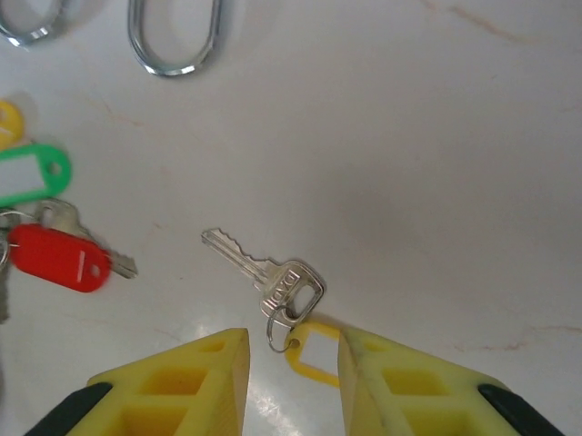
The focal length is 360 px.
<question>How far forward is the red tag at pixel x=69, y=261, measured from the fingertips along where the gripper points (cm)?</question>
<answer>5.6 cm in the pointing direction.</answer>
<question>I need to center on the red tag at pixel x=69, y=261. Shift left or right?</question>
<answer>From what I can see, left.</answer>
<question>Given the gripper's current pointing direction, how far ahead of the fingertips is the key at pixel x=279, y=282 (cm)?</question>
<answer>That'd be 4.5 cm.</answer>
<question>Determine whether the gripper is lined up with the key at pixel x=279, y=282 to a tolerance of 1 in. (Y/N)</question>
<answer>Y</answer>
